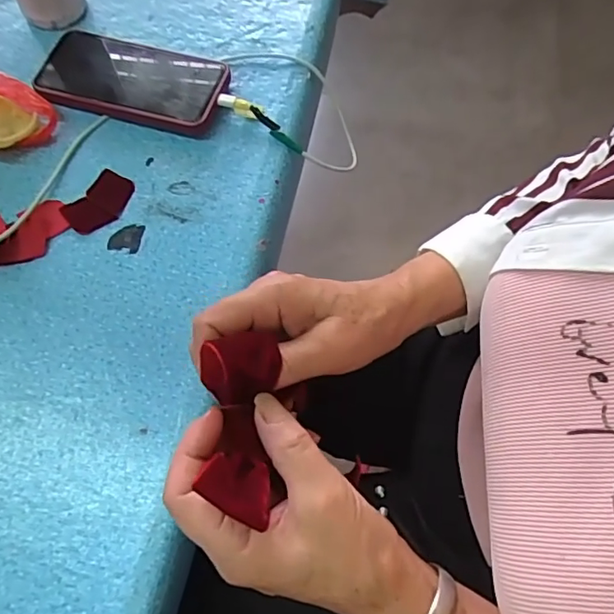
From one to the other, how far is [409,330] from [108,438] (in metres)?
0.215

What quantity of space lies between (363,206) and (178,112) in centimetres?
81.8

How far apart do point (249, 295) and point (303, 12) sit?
0.362m

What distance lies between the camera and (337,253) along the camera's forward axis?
126.6 cm

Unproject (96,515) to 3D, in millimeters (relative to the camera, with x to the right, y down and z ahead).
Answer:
(-137, 136, 350)

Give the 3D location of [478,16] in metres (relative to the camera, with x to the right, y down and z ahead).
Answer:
(0.487, -0.824, 1.532)

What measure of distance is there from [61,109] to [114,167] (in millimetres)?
80

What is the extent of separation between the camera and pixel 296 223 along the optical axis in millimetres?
1217

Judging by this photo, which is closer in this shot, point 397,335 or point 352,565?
point 352,565

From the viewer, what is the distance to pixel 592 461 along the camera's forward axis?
211 mm

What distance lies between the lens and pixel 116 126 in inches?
18.45

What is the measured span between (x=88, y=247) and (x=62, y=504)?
0.625 ft

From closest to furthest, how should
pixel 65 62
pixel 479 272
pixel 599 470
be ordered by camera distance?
pixel 599 470
pixel 479 272
pixel 65 62

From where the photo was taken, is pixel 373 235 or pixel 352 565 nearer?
pixel 352 565

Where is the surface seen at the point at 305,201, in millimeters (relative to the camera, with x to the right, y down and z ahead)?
(-3, -238, 1214)

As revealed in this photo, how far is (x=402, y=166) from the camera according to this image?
1.279 meters

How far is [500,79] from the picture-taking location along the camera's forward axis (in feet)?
4.543

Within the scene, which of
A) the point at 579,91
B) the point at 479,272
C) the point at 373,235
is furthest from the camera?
the point at 579,91

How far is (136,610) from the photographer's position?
33.0 centimetres

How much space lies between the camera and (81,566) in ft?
1.113

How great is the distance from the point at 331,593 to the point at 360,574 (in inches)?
0.63

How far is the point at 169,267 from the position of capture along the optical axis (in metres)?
0.420
